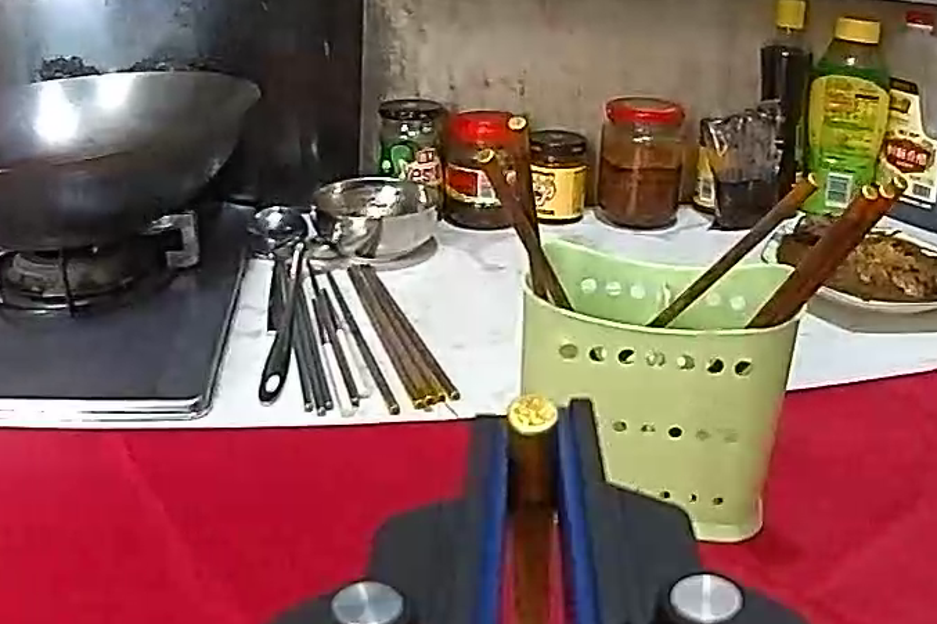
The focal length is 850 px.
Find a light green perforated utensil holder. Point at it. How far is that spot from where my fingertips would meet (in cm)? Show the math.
Where the fingertips would meet: pixel (519, 456), depth ≈ 13.1 cm
Light green perforated utensil holder: pixel (688, 399), depth ≈ 41.3 cm
Forward = object depth − fingertip depth = 41.3 − 13.1 = 28.2 cm
Right of the fingertips ≈ 8.3 cm
Down from the fingertips ≈ 4.7 cm
Distance = √(forward² + right² + down²) = √(28.2² + 8.3² + 4.7²) = 29.8 cm
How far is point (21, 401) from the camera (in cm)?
50.3
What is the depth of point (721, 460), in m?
0.423
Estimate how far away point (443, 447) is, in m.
0.511
